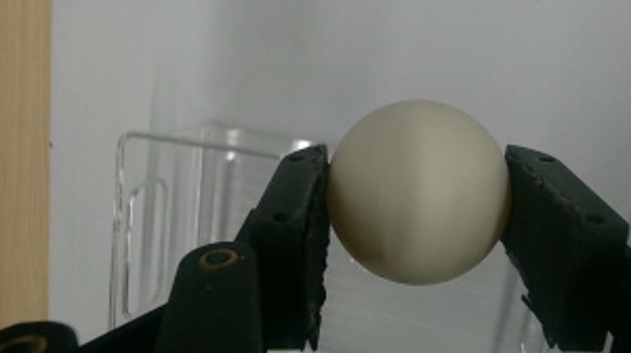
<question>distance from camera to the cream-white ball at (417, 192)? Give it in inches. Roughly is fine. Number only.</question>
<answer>3</answer>
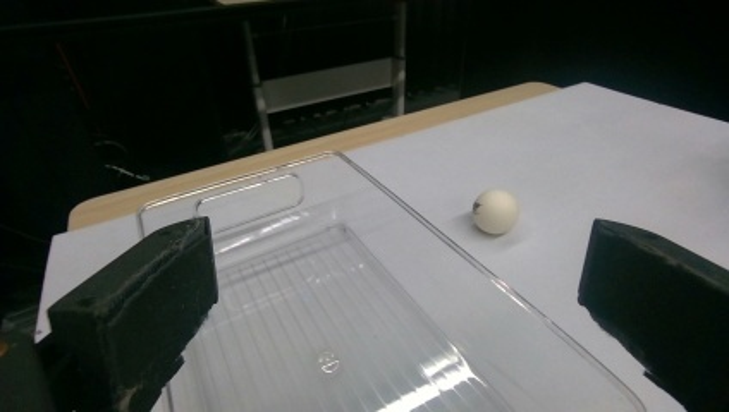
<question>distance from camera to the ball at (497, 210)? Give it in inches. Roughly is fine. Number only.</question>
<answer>13</answer>
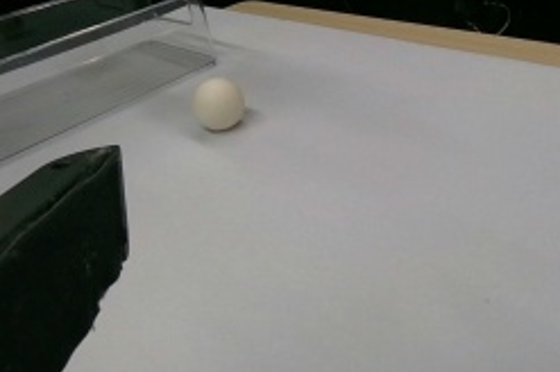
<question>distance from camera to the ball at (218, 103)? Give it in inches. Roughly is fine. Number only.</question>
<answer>14</answer>
